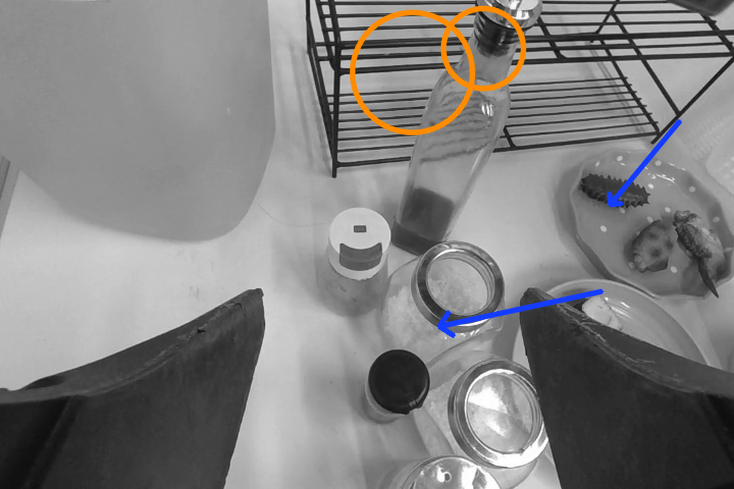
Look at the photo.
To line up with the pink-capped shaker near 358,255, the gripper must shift left.
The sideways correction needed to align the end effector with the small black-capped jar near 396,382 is 1 mm right.
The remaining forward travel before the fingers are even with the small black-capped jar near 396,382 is 34 mm.
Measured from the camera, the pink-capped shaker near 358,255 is 323 mm away.
